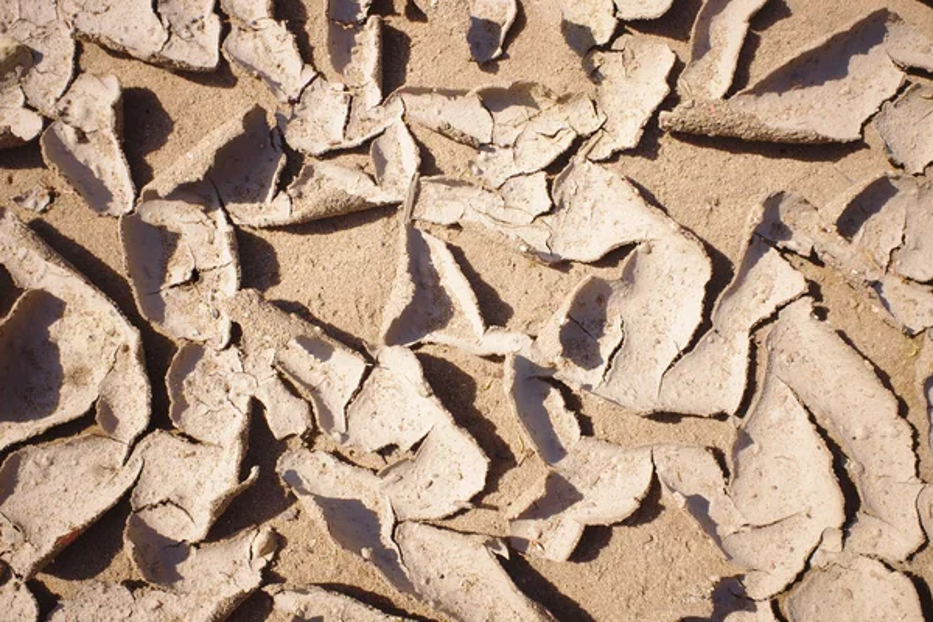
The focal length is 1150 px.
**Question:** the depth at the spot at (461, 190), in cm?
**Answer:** 45.6 centimetres.

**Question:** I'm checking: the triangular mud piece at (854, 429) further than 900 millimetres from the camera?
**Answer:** No.

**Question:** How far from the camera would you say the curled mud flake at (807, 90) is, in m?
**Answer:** 0.441 metres.

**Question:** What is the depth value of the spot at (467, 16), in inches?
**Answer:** 18.4 inches.

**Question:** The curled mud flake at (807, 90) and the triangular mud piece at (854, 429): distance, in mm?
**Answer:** 130 millimetres.

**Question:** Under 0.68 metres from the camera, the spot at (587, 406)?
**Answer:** Yes.

